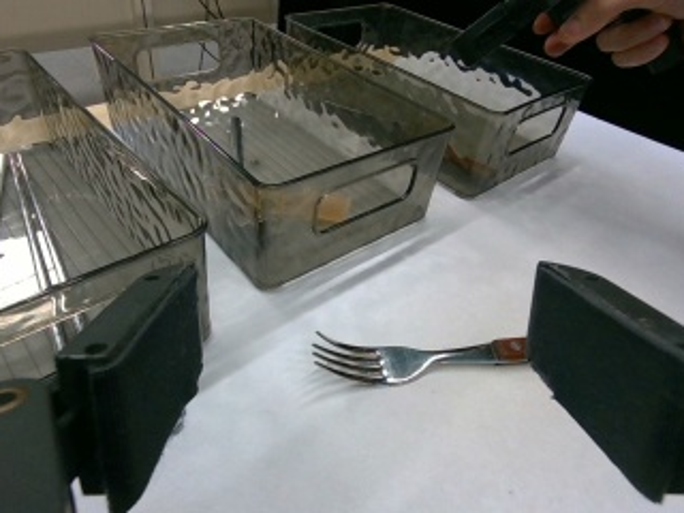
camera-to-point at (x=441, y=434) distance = 22.4 cm
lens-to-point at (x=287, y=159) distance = 39.8 cm
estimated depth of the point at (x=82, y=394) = 6.2 cm
